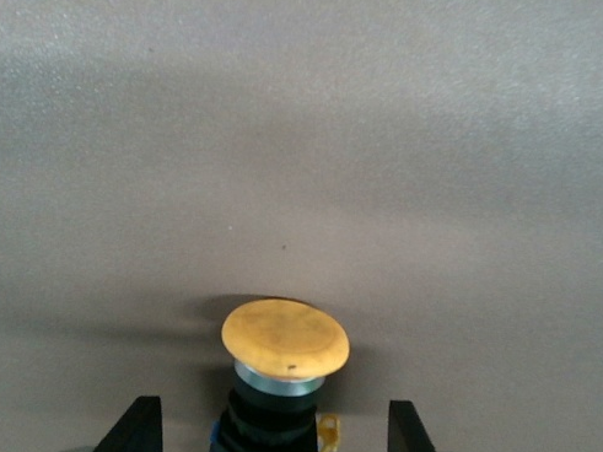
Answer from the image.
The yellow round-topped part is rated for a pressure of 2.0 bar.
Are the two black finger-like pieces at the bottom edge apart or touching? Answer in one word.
Apart
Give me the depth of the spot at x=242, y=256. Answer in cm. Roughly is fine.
16
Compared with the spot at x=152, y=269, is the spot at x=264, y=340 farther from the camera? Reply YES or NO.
NO.
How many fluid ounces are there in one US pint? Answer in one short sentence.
There are 16 US fluid ounces in one US pint.
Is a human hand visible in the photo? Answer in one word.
No
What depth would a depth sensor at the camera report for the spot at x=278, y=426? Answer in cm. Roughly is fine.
14
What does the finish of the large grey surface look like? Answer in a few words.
Finely speckled with a slight sheen
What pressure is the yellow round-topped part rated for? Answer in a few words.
2.0 bar
